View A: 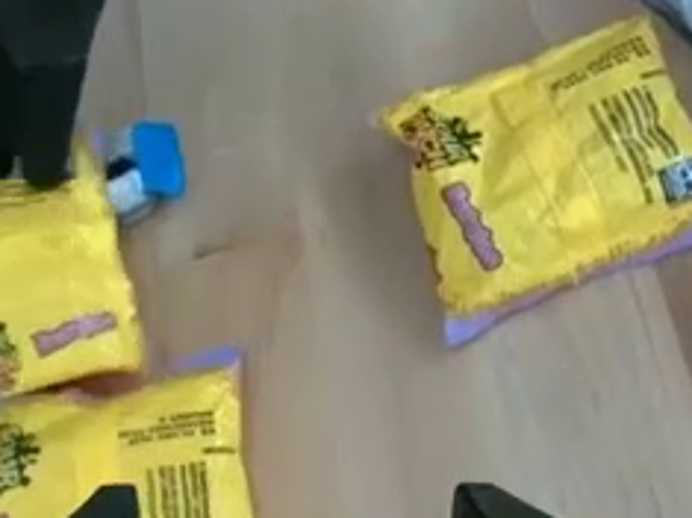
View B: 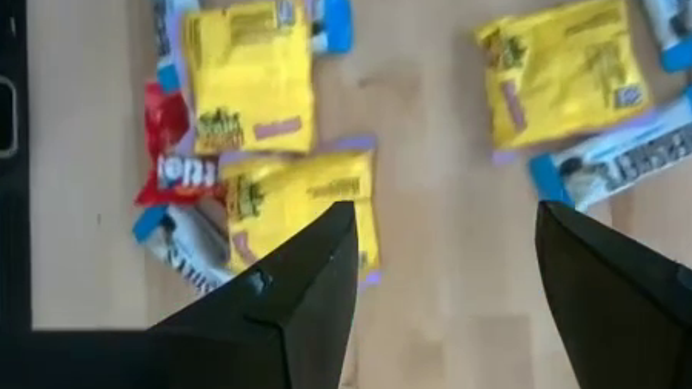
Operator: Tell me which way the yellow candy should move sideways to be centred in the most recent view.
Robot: left
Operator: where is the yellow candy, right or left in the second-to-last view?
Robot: right
